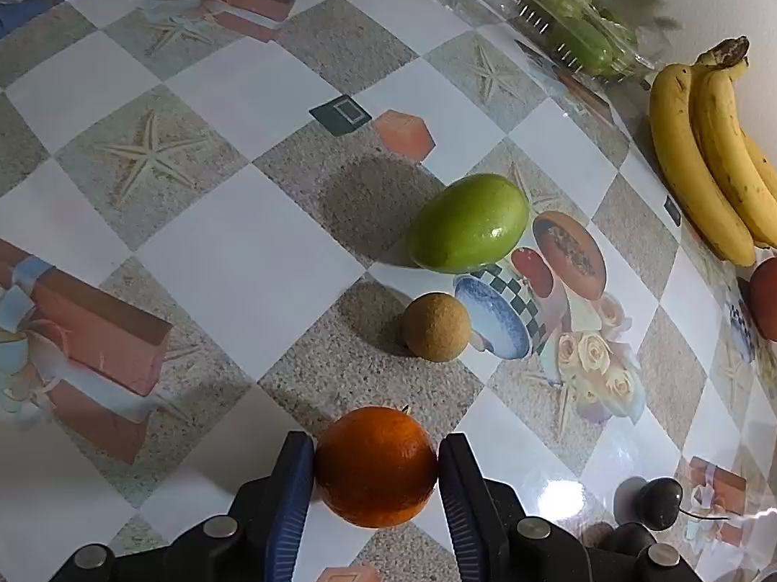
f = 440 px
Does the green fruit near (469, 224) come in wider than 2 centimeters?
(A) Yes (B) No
(A)
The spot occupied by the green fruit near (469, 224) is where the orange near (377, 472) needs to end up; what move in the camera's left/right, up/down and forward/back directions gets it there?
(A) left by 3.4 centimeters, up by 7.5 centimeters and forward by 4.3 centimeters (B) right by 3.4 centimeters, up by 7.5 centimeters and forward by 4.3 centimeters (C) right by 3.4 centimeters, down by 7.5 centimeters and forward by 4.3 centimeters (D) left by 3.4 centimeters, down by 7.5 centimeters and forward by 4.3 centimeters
(B)
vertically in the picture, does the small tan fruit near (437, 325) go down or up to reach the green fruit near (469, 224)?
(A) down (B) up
(B)
